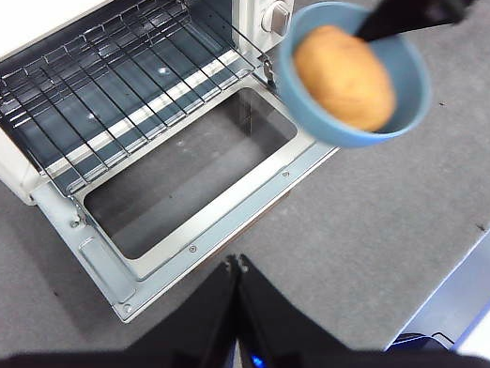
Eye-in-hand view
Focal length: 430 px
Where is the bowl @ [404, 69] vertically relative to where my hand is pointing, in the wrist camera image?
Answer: Up 35 mm.
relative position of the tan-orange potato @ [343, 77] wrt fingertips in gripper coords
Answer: Right 78 mm; up 34 mm; forward 218 mm.
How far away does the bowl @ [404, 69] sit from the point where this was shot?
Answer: ~356 mm.
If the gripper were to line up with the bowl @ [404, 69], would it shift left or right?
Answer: Right.
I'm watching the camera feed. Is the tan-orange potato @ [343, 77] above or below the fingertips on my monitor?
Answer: Above.
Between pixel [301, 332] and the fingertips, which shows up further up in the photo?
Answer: The fingertips.
